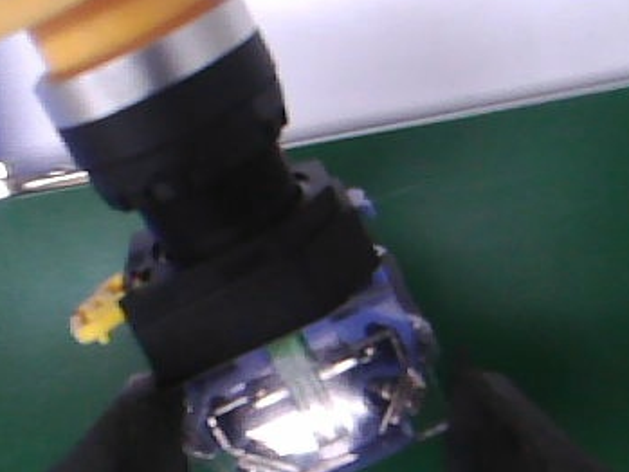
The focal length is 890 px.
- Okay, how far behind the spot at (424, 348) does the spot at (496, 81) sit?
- About 5.7 in
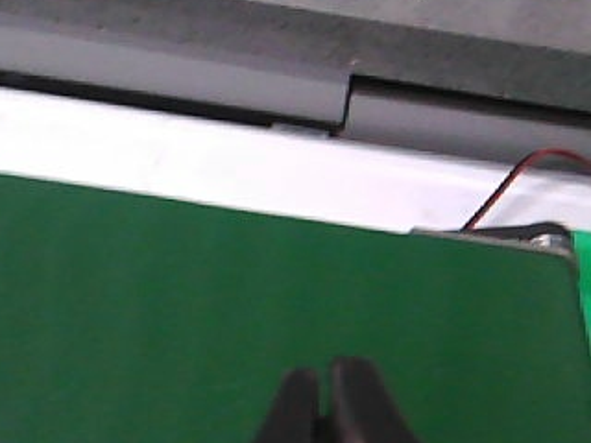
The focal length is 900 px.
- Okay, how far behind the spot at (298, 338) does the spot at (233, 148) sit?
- About 7.7 in
